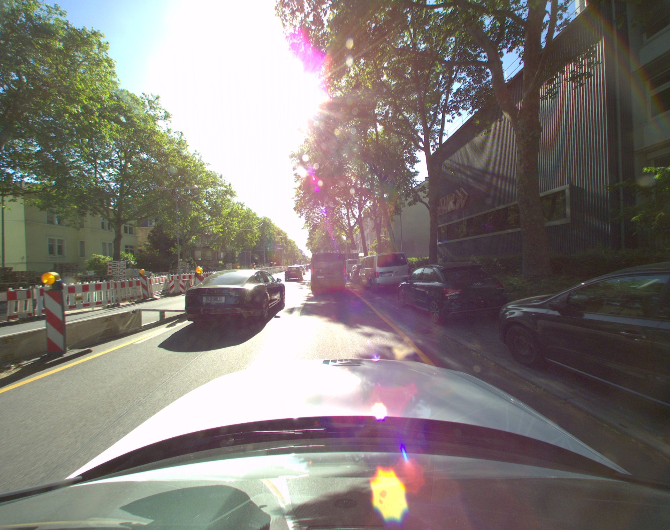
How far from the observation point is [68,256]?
30.6 metres

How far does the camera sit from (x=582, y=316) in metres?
2.75

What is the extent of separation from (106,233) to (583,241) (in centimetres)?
4943

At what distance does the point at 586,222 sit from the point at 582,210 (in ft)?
1.99

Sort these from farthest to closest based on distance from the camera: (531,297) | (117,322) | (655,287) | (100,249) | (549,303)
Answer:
1. (100,249)
2. (117,322)
3. (531,297)
4. (549,303)
5. (655,287)

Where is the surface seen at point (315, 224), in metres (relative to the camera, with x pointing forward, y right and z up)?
(34.82, -3.36, 5.39)

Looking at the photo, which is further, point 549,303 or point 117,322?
point 117,322

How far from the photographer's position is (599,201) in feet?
37.5

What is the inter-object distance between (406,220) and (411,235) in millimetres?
2907

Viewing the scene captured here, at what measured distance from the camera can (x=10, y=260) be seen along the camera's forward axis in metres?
26.0

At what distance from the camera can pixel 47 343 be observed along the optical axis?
443 centimetres

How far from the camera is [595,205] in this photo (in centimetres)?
1157

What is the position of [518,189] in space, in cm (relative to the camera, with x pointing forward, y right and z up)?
(720, 515, 211)

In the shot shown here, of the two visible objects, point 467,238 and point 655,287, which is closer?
point 655,287

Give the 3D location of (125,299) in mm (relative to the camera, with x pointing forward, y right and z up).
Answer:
(10923, -9332, -1544)

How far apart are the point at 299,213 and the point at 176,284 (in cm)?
2230

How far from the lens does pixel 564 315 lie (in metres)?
2.96

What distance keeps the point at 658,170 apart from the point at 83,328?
665 inches

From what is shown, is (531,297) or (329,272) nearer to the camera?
(531,297)

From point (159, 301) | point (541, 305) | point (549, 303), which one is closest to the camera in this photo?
point (549, 303)

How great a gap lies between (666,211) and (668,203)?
3.58ft

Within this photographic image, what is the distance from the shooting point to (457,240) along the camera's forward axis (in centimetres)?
2268

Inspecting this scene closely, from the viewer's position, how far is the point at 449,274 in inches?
235
